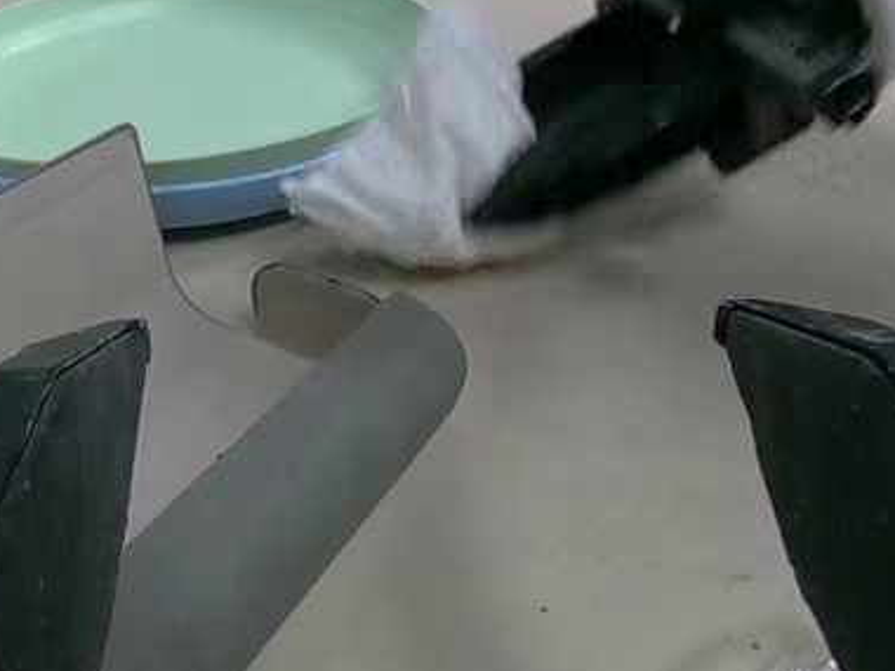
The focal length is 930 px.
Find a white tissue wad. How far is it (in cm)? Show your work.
Location: (396, 194)
Edges: (384, 255), (521, 90)
Span in the image = sqrt((521 - 384)^2 + (255 - 90)^2) = 214 px
Actual span: about 6.0 cm
Distance from the camera = focal length * actual span / span in the image = 930 * 6.0 / 214 = 26.1 cm
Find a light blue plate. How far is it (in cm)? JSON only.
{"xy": [239, 198], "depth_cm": 27.5}
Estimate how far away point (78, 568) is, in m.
0.077
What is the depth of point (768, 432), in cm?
9.4
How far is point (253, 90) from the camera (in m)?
0.363
